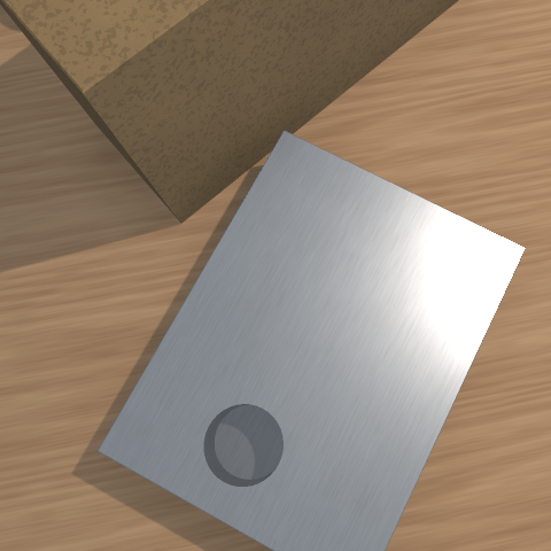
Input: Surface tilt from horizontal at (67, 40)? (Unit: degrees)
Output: Around 0 degrees.
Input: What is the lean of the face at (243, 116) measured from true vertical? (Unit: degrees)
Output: Around 0 degrees.
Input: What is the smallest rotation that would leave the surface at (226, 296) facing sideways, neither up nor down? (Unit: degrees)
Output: Around 90 degrees.
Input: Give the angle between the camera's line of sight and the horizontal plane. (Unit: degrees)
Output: Around 77 degrees.
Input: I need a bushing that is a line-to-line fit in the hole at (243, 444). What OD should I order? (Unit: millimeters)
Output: Around 41 mm.
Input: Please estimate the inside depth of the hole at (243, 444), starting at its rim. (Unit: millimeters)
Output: Around 32 mm.
